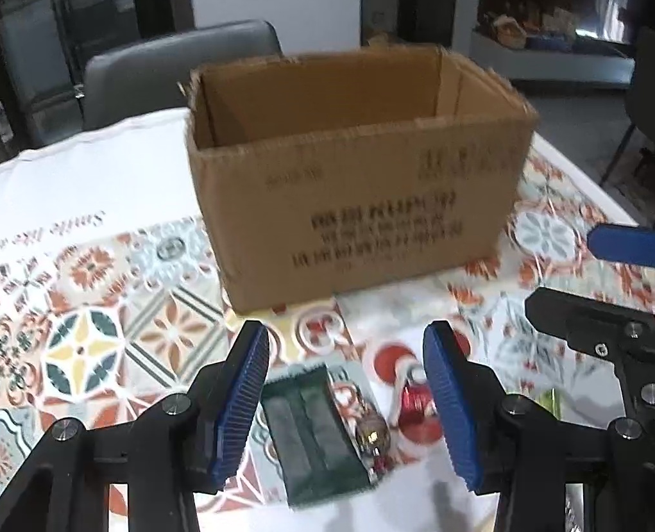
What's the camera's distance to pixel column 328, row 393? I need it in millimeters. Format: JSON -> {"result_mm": 258}
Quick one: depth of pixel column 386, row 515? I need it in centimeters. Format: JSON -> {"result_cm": 20.8}
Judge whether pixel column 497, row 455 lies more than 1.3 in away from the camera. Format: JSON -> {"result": true}
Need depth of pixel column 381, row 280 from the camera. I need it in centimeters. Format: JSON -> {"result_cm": 31.8}
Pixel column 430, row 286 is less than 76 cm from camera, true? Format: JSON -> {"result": true}
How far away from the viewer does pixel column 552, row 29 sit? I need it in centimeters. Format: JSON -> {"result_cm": 193.5}
